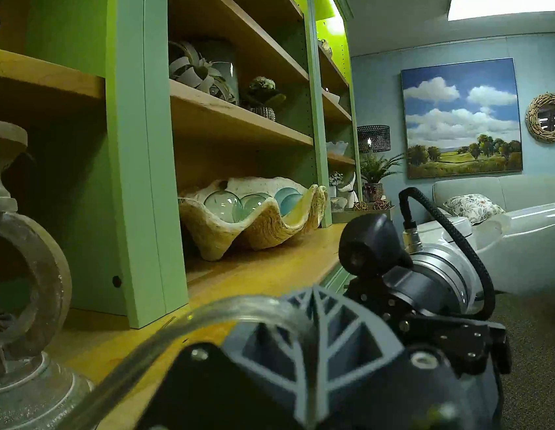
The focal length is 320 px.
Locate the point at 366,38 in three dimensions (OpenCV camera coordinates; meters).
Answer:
(0.878, -1.786, 3.001)

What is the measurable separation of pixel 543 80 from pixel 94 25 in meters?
3.851

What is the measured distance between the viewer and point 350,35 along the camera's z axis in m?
2.956

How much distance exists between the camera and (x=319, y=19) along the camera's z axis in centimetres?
186.8

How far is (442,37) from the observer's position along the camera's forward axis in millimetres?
2909

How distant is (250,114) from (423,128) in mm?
2935

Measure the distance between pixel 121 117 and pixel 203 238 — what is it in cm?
38.0

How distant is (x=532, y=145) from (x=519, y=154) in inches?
6.85

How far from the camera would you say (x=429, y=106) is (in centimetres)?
309.1

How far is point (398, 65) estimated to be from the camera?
3175mm

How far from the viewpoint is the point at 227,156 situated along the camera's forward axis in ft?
3.725

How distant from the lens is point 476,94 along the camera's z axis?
2910 millimetres

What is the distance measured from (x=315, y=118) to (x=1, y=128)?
112.1 centimetres

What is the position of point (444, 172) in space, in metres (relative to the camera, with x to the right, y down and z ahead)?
(1.730, -0.441, 3.100)

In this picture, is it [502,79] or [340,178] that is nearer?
[340,178]

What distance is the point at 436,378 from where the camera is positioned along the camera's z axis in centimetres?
6.5

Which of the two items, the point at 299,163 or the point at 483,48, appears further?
the point at 483,48

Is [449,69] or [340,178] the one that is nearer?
[340,178]

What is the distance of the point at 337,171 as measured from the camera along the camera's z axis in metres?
1.912

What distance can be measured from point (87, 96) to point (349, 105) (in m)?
1.868

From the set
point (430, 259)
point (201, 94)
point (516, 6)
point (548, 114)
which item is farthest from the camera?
point (548, 114)

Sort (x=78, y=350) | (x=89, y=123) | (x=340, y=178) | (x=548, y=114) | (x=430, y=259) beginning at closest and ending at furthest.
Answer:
(x=430, y=259)
(x=78, y=350)
(x=89, y=123)
(x=340, y=178)
(x=548, y=114)

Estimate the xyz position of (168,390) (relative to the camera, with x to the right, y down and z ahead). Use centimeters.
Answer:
(-2.5, 4.0, 7.0)
